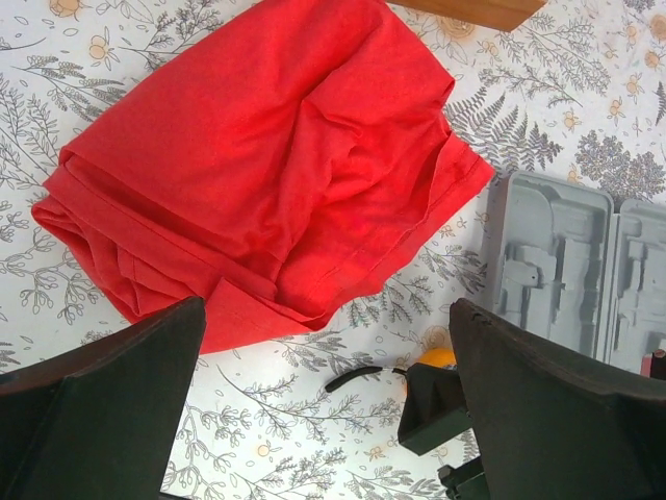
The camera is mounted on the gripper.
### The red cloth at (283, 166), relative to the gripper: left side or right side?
I'm going with left.

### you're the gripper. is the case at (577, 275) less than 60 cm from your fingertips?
yes

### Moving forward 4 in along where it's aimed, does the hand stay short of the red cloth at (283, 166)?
yes

